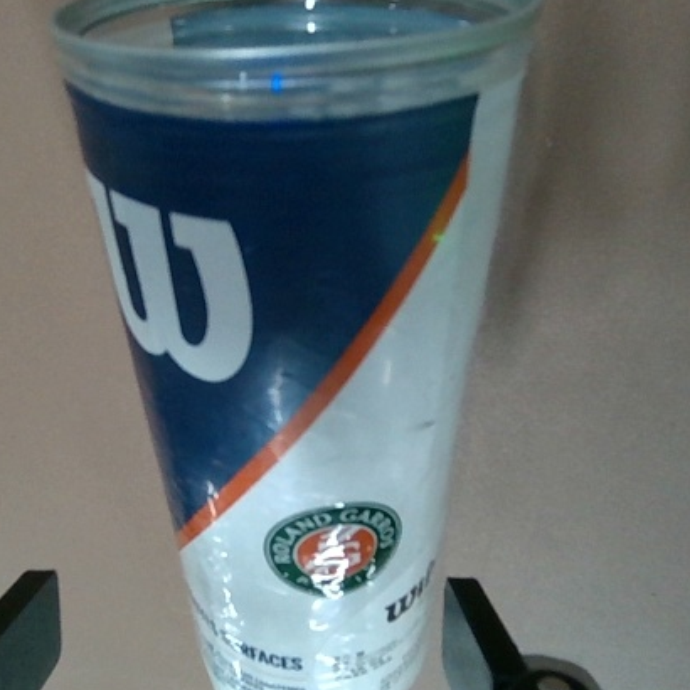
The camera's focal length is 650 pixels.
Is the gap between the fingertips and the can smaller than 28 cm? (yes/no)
Yes

